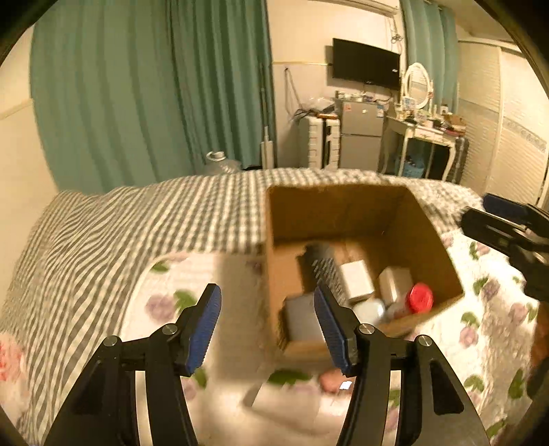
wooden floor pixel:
wooden floor not visible
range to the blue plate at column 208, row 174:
can't see any blue plate
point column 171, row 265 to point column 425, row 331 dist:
0.395 meters
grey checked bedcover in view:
Y
